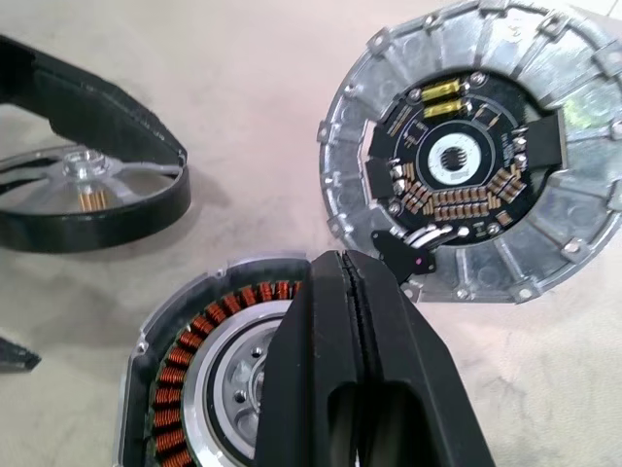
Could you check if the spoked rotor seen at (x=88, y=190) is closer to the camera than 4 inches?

No.

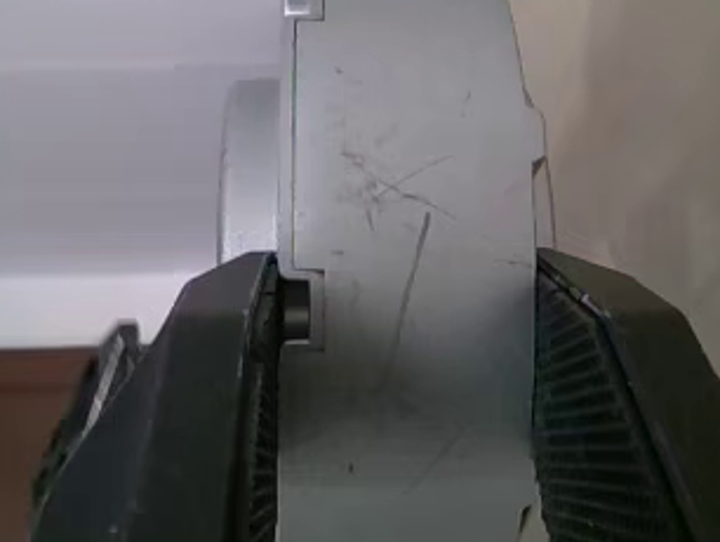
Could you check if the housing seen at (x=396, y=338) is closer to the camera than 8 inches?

Yes.

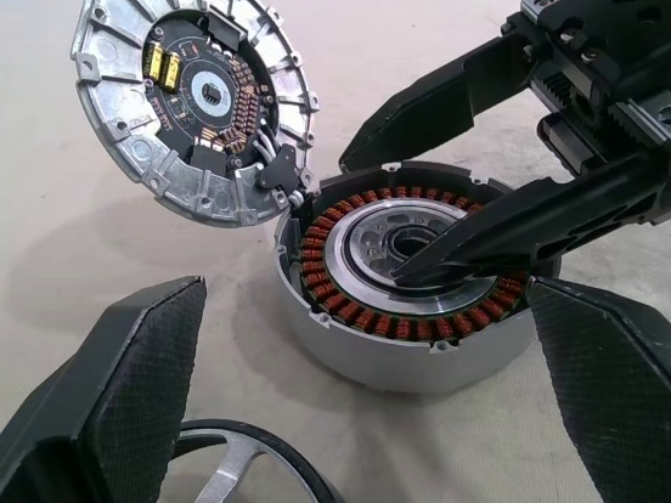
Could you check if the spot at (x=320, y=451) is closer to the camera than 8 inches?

Yes.

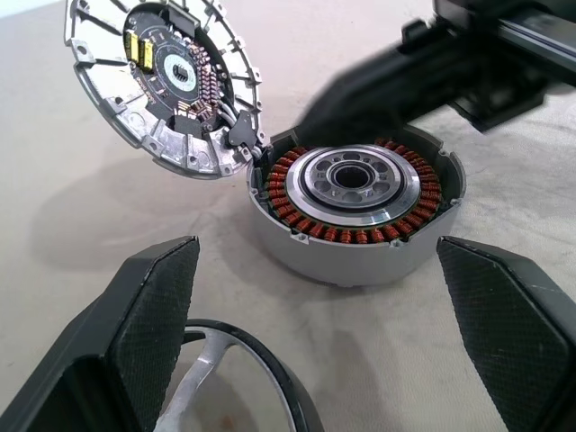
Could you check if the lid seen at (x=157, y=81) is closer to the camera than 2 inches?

No.

